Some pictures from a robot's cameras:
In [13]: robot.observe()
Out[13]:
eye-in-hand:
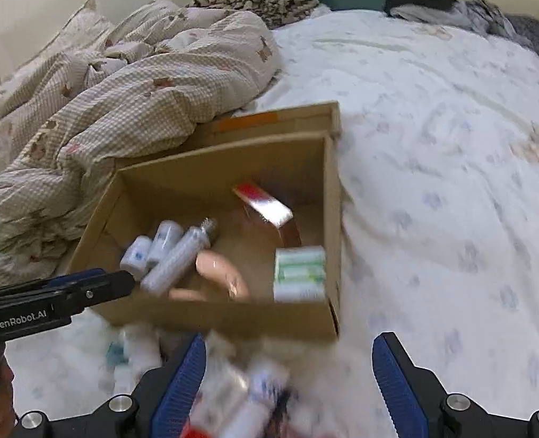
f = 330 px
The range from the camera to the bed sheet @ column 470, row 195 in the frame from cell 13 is 13.3 inches.
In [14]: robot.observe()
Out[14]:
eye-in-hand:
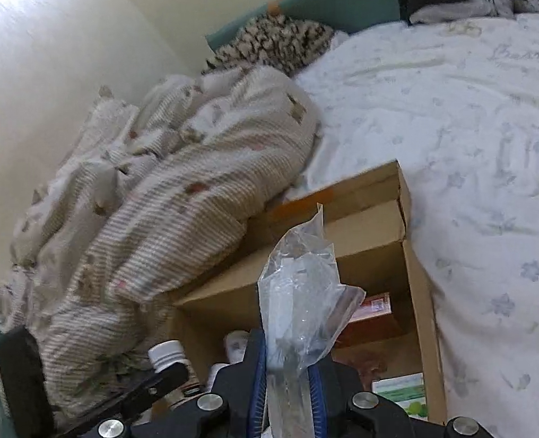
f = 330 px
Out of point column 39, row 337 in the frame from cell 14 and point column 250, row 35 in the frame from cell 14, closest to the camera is point column 39, row 337 in the frame from cell 14.
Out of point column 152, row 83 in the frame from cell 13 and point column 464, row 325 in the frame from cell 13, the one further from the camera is point column 152, row 83 in the frame from cell 13.
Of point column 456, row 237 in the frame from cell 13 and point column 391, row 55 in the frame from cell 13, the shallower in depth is point column 456, row 237 in the frame from cell 13.
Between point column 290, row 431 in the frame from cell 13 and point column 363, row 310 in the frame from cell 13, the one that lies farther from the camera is point column 363, row 310 in the frame from cell 13.
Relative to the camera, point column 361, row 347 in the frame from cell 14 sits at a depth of 12.2 inches.
